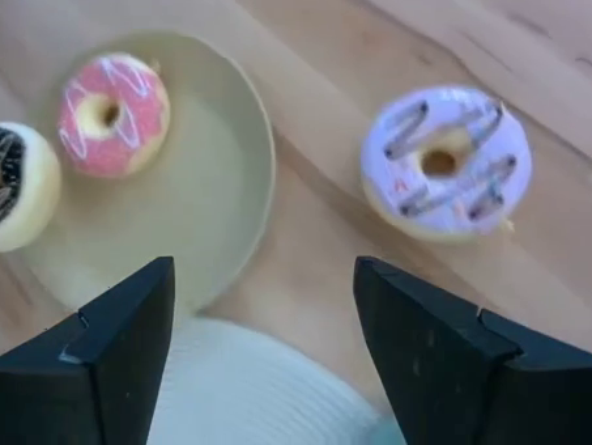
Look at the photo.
In which direction, right or left, would the purple-white donut seen at column 444, row 159 travel across the frame if it were taken away from the middle?
right
To touch the pink donut seen at column 114, row 110 and then the purple-white donut seen at column 444, row 159, should the gripper travel to the right or left?
right
